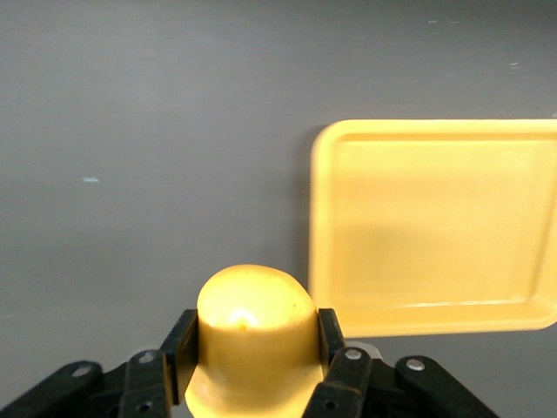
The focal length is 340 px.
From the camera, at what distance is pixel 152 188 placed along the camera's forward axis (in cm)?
38.7

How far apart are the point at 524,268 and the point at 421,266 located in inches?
5.46

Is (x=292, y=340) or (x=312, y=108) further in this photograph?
(x=312, y=108)

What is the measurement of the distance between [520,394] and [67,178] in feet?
2.242

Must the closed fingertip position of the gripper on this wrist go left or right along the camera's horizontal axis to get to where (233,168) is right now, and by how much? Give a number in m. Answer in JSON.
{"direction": "left", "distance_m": 0.044}

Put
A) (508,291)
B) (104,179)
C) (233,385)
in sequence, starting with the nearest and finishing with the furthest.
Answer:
(233,385)
(104,179)
(508,291)

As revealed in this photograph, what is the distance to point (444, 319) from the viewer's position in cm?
43.0

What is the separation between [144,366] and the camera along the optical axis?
0.361 ft

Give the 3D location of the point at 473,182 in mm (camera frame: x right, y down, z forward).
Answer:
(229, -36, 398)

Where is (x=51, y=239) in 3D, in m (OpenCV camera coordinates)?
(-0.272, 0.032, 0.397)

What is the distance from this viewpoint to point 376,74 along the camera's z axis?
0.365 metres

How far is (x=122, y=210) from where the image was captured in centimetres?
39.2

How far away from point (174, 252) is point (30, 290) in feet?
0.612

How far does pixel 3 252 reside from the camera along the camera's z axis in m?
0.397

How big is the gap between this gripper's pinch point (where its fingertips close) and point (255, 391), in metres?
0.032

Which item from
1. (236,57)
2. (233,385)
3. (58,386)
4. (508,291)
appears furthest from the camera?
(508,291)

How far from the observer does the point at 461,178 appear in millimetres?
396

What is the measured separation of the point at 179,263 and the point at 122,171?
127 millimetres

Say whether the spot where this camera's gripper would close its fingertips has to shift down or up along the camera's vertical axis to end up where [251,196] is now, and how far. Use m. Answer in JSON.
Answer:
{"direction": "up", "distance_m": 0.081}

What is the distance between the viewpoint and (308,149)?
384 mm

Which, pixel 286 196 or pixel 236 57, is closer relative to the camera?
pixel 236 57

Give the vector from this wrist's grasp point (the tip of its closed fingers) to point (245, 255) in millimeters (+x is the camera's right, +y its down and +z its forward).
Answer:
(-33, -10, 251)

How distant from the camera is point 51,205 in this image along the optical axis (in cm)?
38.5

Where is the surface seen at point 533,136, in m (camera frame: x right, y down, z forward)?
(0.289, -0.088, 0.384)

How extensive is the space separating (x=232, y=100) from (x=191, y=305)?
0.841ft

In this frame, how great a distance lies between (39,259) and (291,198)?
31.2 centimetres
